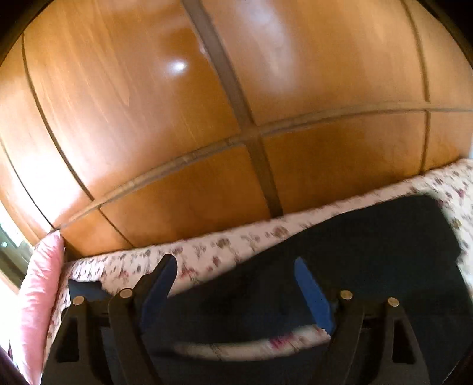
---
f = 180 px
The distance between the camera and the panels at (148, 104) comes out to 0.21 m.
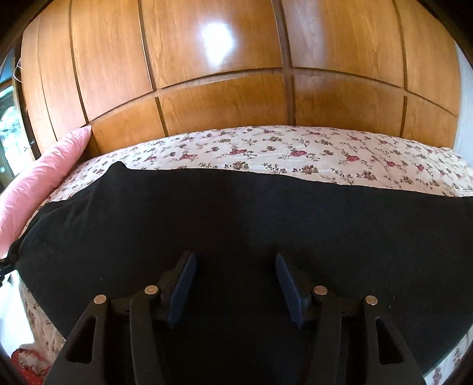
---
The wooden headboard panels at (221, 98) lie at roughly 0.44 m from the camera.
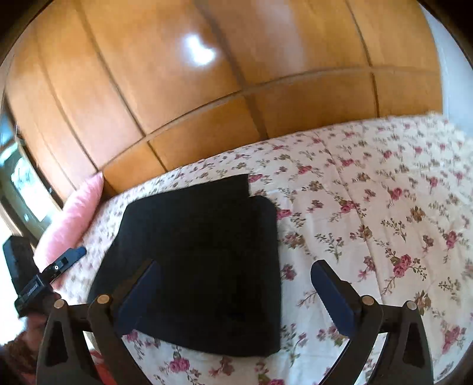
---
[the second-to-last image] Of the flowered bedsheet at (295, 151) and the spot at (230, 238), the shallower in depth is the spot at (230, 238).
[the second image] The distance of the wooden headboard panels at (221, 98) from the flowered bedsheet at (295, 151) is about 0.29 m.
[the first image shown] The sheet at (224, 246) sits 0.32 m from the camera.
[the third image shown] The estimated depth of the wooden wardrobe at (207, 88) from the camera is 0.45 m.
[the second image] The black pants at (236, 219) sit 0.16 m from the camera.
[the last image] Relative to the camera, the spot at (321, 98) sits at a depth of 0.41 m.
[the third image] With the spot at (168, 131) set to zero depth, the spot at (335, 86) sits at -0.18 m.
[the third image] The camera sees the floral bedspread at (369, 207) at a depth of 0.20 m.
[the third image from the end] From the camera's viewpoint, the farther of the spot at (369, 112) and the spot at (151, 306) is the spot at (369, 112).
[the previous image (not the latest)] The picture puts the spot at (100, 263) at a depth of 0.14 m.
